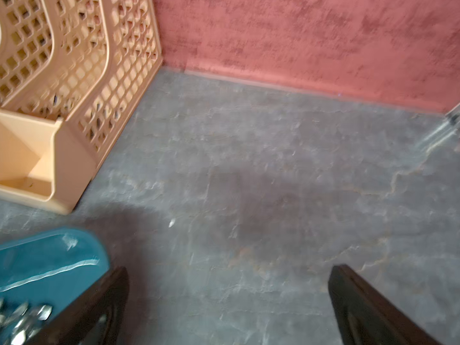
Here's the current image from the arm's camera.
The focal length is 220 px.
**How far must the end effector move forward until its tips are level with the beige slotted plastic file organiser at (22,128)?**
The beige slotted plastic file organiser at (22,128) is 17.0 centimetres ahead.

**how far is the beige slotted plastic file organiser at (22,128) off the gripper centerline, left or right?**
23.5 centimetres to the left, approximately.

